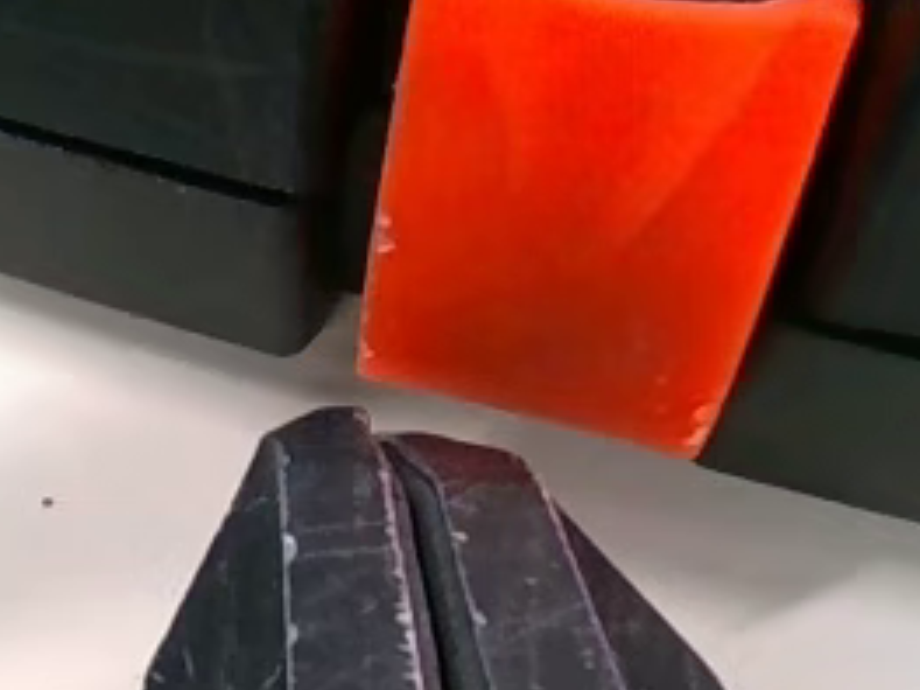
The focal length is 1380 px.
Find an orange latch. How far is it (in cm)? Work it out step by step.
Location: (596, 169)
Edge pixels: (388, 140), (796, 219)
Span in the image = sqrt((796 - 388)^2 + (219 - 140)^2) = 416 px
True span: about 2.8 cm
Depth = focal length * true span / span in the image = 1380 * 2.8 / 416 = 9.3 cm
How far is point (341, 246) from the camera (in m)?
0.115
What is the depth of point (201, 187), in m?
0.110
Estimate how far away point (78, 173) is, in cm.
11.4
